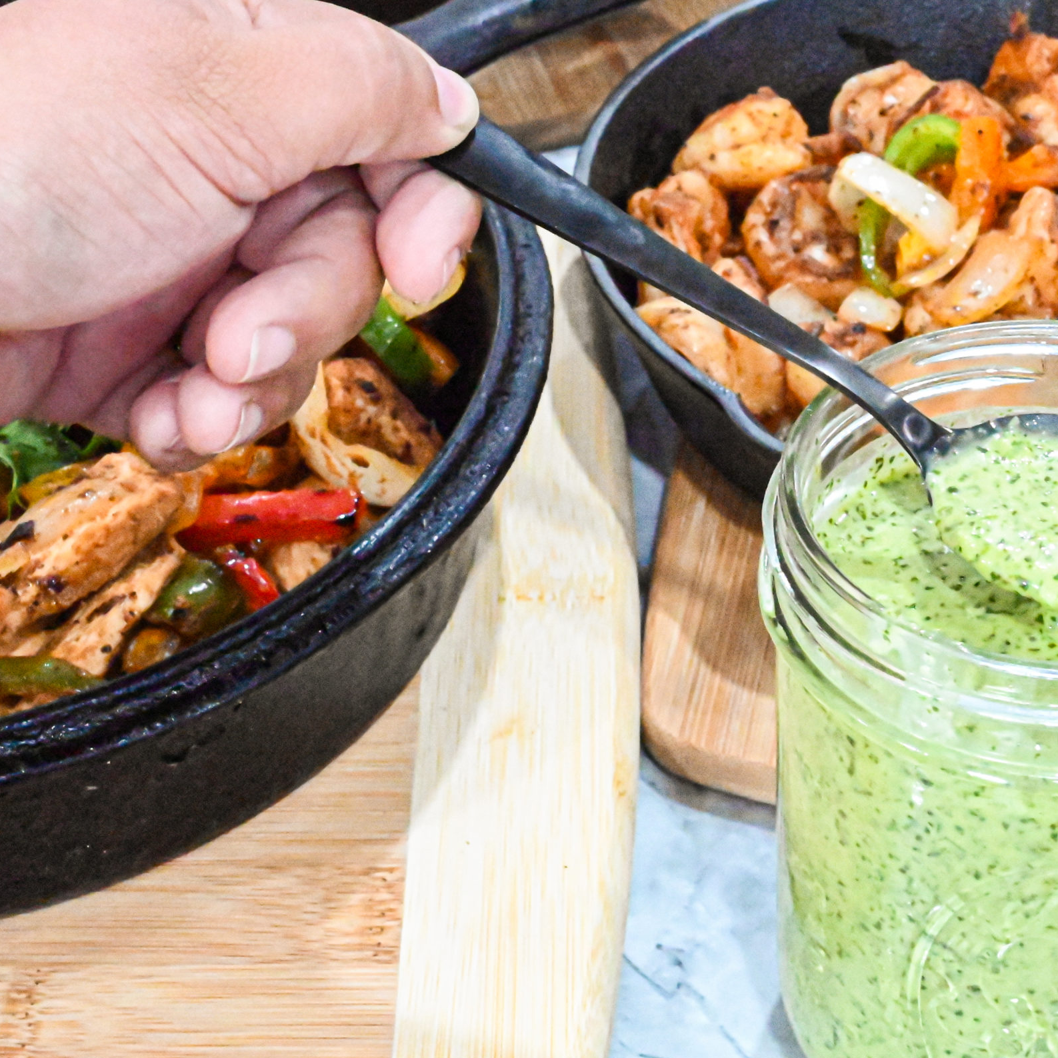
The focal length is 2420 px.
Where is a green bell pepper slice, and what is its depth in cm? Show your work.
Position in the image: (913, 161)
Opposite edges: (863, 279), (937, 113)
Size in the image = sqrt((937 - 863)^2 + (279 - 113)^2) = 182 px
Real size ≈ 3.9 cm
Depth = focal length * real size / size in the image = 2420 * 3.9 / 182 = 51.9 cm
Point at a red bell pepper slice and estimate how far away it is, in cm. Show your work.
Position in the image: (273, 517)
Opposite edges: (176, 536), (359, 509)
Size in the image = sqrt((359 - 176)^2 + (536 - 509)^2) = 185 px
Real size ≈ 3.4 cm
Depth = focal length * real size / size in the image = 2420 * 3.4 / 185 = 44.5 cm
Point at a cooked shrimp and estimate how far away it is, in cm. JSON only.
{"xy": [1019, 277], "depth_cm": 49.3}
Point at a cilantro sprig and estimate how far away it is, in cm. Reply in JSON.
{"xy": [0, 461], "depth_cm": 45.8}
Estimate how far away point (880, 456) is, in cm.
38.9
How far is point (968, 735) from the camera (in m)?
0.34
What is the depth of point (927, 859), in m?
0.36
